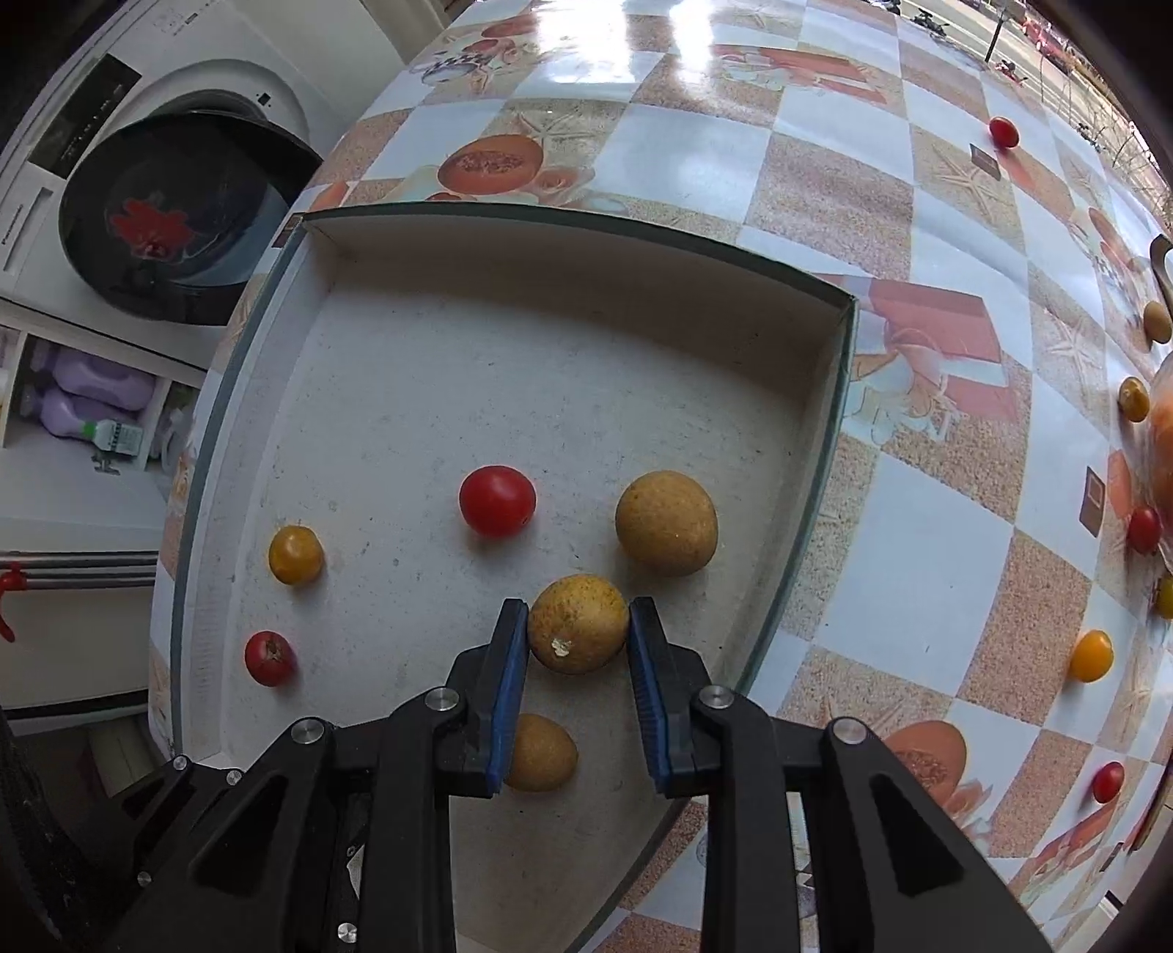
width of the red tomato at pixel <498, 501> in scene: 2.1cm
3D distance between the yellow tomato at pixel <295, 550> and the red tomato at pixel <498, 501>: 8.3cm
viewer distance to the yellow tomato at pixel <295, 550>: 13.7cm
